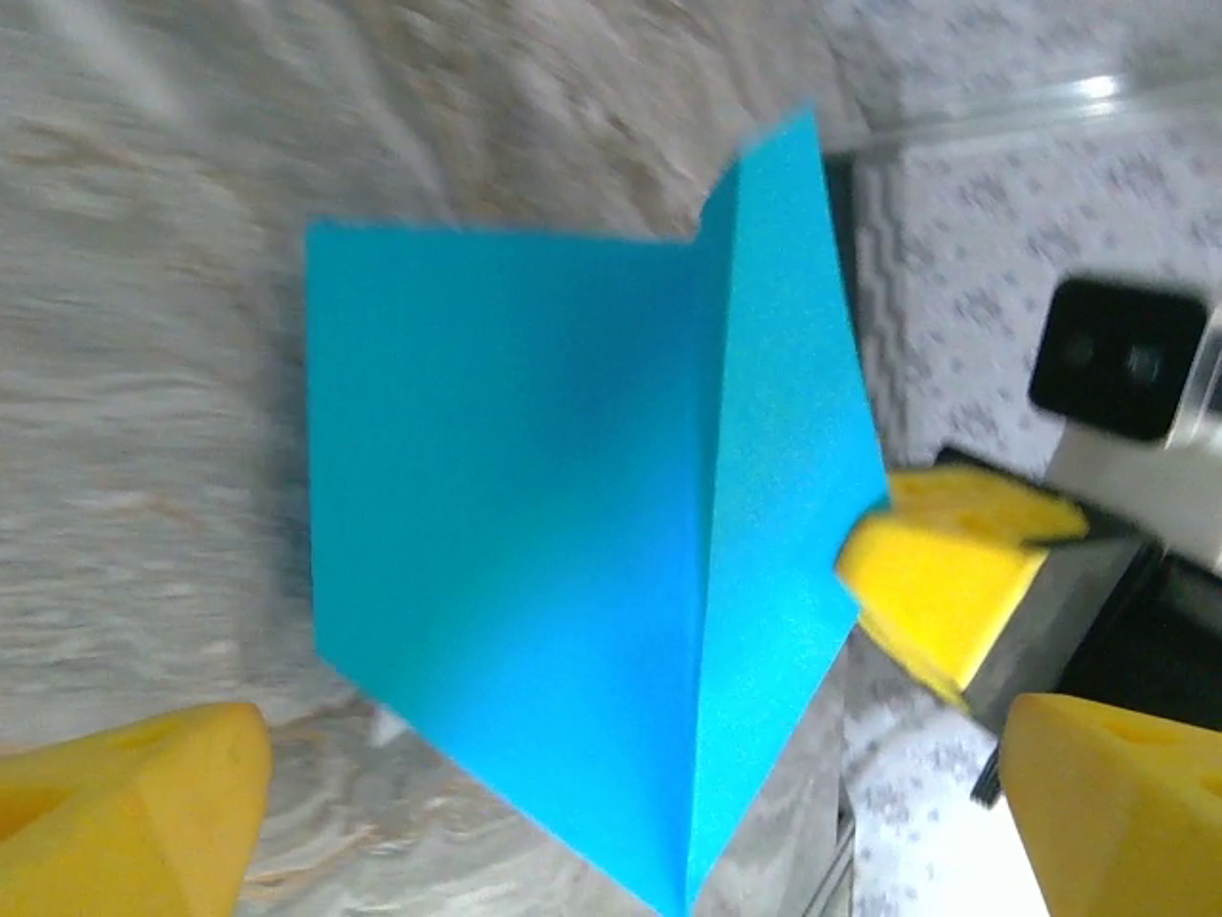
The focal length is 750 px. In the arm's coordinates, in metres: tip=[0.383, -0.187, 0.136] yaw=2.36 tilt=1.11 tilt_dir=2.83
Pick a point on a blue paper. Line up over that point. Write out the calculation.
Blue paper: at (596, 463)
Where the gripper would land: (117, 623)
Offset right in the picture ≈ 0.039 m
Offset up in the picture ≈ 0.033 m
Picture right, in the arm's axes = (cos(yaw), sin(yaw)) = (cos(2.36), sin(2.36)) = (-0.710, 0.704)
Picture up, in the arm's axes = (-sin(yaw), cos(yaw)) = (-0.704, -0.710)
Move = offset right · picture right + offset up · picture up = 0.039 · (-0.710, 0.704) + 0.033 · (-0.704, -0.710) = (-0.051, 0.004) m
Goal = tip + move = (0.383, -0.187) + (-0.051, 0.004) = (0.332, -0.183) m
Distance to move = √((-0.051)² + 0.004²) = 0.051 m
Lined up to begin with (within 0.02 m)? 0.051 ≥ 0.02, so no
